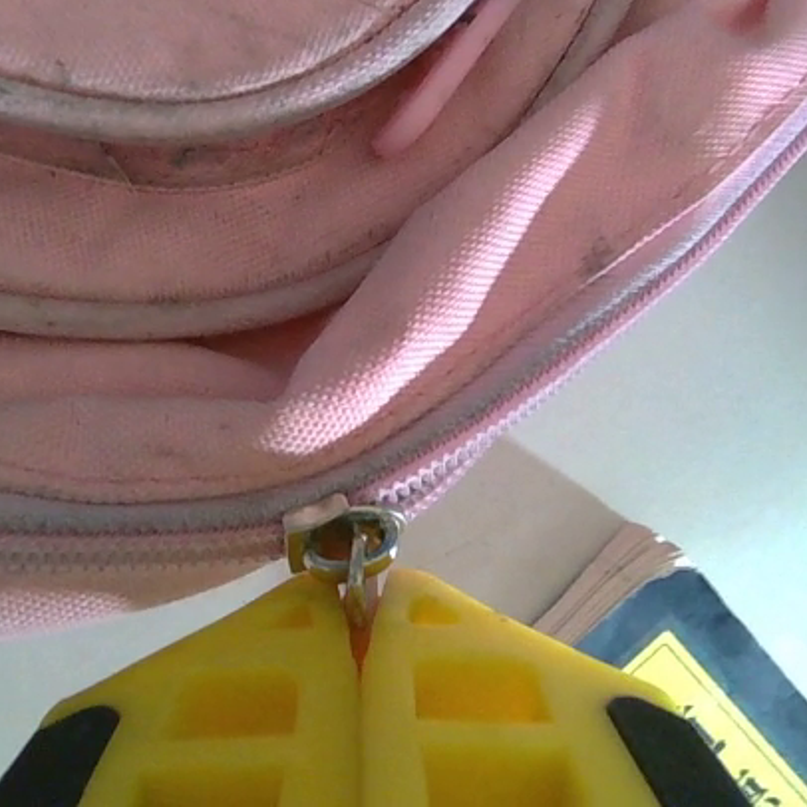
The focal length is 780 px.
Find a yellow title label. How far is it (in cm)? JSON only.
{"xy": [704, 702], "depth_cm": 16.7}
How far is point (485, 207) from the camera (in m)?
0.10
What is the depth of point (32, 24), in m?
0.10
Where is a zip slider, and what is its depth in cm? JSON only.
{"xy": [342, 543], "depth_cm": 9.5}
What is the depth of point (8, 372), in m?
0.11
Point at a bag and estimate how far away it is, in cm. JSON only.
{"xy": [175, 199], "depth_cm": 11.8}
